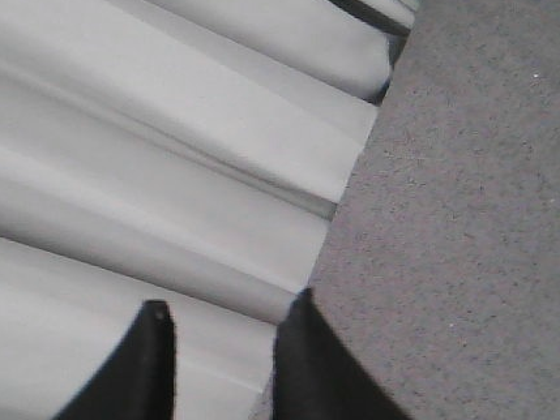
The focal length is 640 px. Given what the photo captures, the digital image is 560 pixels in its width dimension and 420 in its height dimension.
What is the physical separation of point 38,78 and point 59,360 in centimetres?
25.9

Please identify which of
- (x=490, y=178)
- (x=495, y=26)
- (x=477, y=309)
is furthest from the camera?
(x=495, y=26)

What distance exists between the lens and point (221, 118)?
65.1 centimetres

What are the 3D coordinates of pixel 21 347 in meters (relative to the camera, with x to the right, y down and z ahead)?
(-0.229, 0.122, 0.566)

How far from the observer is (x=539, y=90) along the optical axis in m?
0.617

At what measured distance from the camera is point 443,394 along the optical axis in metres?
0.564

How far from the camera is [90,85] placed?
0.589m

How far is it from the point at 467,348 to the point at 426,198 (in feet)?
0.527

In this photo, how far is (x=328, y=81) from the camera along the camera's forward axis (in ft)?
2.563

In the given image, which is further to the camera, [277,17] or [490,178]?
[277,17]

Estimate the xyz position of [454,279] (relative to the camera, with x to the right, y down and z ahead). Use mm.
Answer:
(156, 62, 602)

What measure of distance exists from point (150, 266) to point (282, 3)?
32.6 cm

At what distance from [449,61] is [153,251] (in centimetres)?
38.1

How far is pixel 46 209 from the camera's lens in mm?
583

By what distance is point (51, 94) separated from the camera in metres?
0.575

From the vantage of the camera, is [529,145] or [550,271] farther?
[529,145]

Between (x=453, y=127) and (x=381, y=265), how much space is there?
0.525 ft

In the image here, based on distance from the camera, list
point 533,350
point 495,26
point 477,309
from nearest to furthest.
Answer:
point 533,350 → point 477,309 → point 495,26

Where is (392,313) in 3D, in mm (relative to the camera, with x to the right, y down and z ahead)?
(106, 98, 636)

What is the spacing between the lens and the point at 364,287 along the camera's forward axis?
2.208 ft

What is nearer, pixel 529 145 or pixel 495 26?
pixel 529 145

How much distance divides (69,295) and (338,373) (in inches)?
20.40

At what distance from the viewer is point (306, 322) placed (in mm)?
105
